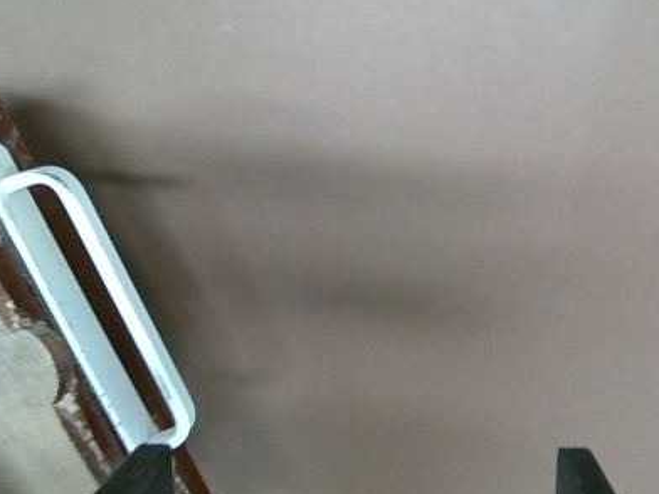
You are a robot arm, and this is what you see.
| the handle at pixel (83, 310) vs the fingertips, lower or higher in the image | higher |
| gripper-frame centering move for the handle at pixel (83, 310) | left 16.4 cm, down 3.1 cm |
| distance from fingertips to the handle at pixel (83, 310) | 25.3 cm |
